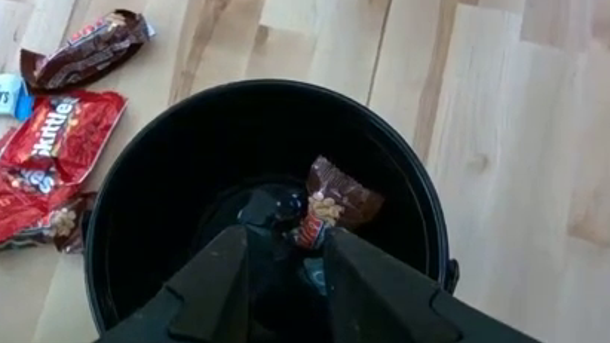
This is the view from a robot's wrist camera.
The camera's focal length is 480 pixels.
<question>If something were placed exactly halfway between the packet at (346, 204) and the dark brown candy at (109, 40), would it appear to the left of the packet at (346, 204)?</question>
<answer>yes</answer>
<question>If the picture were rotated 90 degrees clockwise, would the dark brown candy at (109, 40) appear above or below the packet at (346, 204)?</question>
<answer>above</answer>
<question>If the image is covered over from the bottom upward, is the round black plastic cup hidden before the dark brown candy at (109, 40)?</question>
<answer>yes</answer>
